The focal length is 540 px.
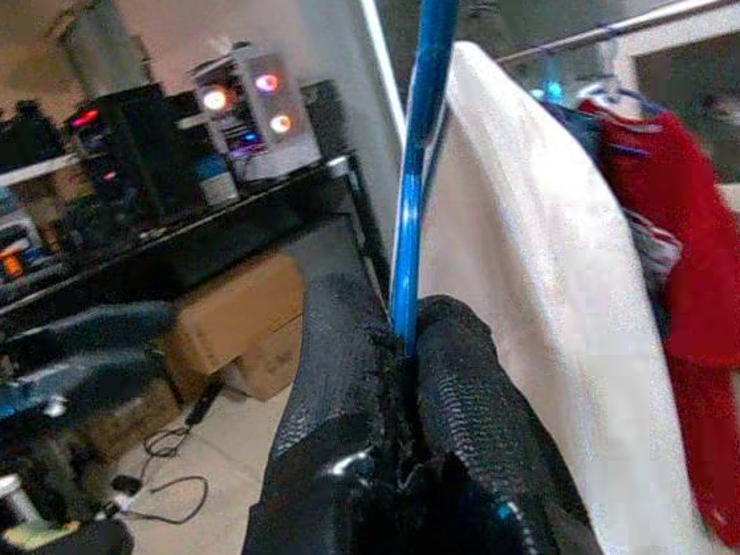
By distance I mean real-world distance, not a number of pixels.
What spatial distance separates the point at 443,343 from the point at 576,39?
807 mm

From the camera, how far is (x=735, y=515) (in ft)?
2.699

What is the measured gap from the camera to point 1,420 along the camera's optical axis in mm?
212

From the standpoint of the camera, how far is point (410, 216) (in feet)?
0.305

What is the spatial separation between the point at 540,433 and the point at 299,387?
0.030 meters

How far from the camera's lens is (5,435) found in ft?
0.699

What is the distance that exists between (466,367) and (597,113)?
0.792 m

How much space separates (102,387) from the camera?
223 millimetres

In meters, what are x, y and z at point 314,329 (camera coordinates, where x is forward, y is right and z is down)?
(0.075, -0.008, 0.007)

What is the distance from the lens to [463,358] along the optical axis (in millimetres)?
71

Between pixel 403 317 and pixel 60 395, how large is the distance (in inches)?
7.55

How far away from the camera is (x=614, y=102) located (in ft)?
2.441

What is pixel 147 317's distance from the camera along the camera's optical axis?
0.273 metres

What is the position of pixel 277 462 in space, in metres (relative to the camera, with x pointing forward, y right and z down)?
(0.061, -0.011, 0.021)

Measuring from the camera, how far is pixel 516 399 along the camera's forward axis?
68 mm

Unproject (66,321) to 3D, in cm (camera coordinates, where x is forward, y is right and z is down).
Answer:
(25.4, -14.8, 2.1)
